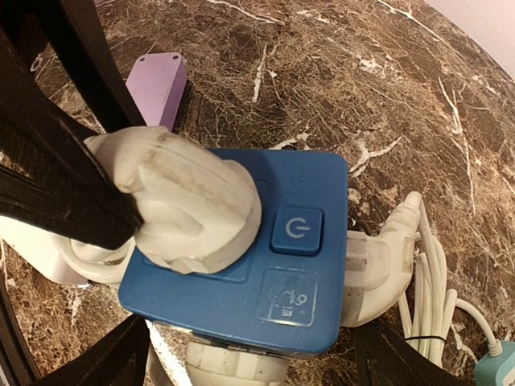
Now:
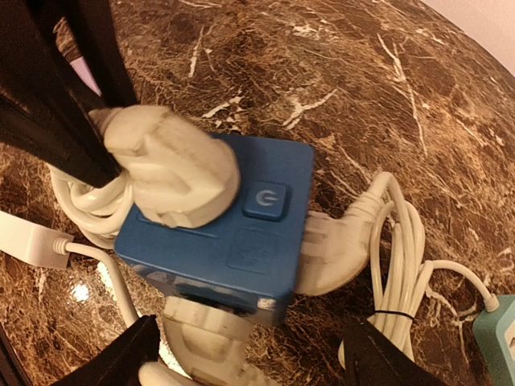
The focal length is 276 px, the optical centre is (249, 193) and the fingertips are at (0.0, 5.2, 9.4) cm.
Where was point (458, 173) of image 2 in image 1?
[499, 233]
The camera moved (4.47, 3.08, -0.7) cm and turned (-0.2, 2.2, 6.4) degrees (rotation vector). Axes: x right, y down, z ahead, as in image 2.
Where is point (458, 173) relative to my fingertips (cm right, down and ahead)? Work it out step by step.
Same point in image 1: (499, 233)
Lens distortion: too large to triangulate
Depth by eye: about 21.1 cm
Right of the camera: about 19.9 cm
Down from the camera: about -1.9 cm
Offset = (right, down, depth) - fingertips = (19.9, -1.9, 21.1) - (0.0, 5.2, 9.4) = (19.9, -7.1, 11.7) cm
Between the fingers? no
